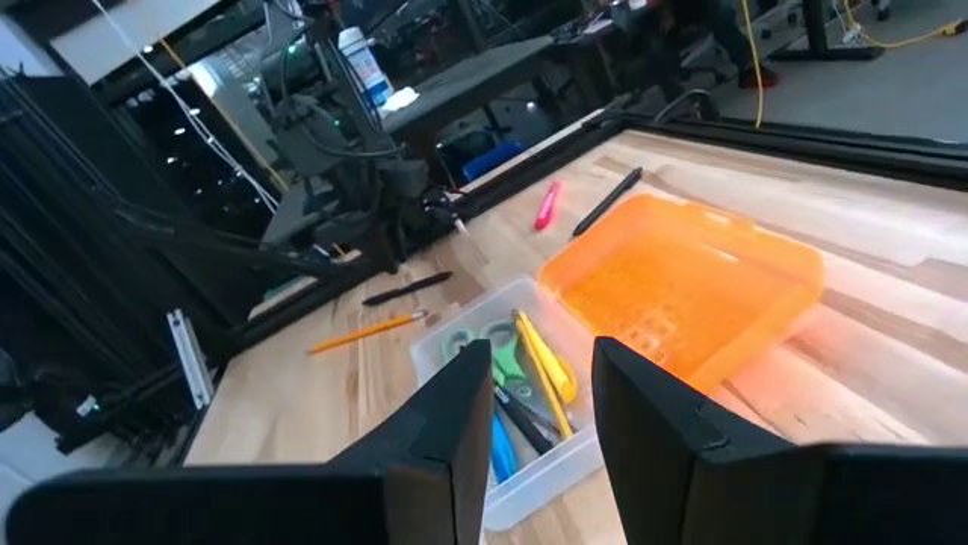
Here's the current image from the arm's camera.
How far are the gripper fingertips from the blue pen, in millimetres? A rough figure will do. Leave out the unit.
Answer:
241
